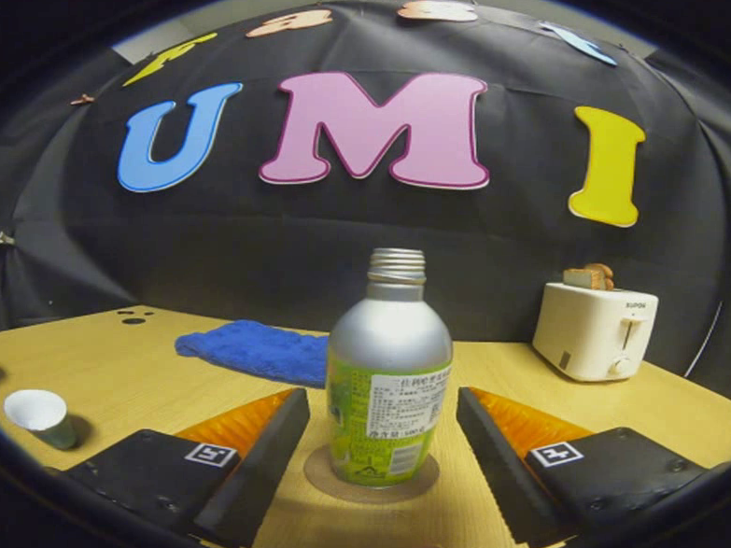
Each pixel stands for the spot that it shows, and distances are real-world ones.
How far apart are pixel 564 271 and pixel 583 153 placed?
25.7 cm

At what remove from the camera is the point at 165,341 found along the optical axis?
402 mm

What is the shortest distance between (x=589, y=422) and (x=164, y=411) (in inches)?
17.49

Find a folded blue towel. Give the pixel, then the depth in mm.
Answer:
(256,350), 374 mm

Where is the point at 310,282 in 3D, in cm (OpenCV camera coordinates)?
(-9.4, 1.6, 50.3)

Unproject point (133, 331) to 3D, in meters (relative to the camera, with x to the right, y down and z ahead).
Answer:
(-0.431, 0.113, 0.414)

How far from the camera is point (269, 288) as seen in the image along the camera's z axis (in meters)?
0.512

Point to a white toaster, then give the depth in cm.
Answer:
[595,330], 30.4 cm

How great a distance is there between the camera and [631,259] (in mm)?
407

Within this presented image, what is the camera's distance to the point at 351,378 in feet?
0.450

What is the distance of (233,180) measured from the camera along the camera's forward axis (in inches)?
18.38

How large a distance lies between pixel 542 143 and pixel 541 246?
21.2 centimetres

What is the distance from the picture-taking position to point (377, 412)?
0.135 meters

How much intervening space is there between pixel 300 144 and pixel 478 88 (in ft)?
1.095

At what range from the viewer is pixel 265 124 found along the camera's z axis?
447 millimetres

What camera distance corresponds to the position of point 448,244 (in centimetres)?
46.9

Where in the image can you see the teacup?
(38, 414)

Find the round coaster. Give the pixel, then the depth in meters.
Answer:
[374,495], 0.146 meters

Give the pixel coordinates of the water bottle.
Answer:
[389, 380]

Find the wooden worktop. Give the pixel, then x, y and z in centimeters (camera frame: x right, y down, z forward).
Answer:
(138, 380), at (-27.9, 14.0, 26.1)

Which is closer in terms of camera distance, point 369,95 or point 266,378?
point 266,378

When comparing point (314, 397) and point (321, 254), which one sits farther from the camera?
point (321, 254)

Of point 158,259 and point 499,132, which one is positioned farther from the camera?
point 158,259
